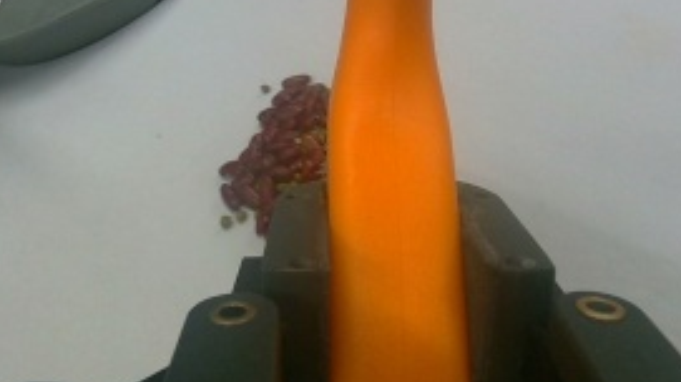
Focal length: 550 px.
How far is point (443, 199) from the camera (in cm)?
7.7
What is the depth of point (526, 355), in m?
0.077
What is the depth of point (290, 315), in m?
0.077
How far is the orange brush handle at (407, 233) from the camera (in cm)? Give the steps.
Physical span ≈ 1.8 cm
Edge pixels: (330, 234), (458, 233)
Span in the image = √((458 - 330)² + (234 - 233)²) = 128 px
Distance = focal length · physical span / span in the image = 550 · 1.8 / 128 = 7.7 cm
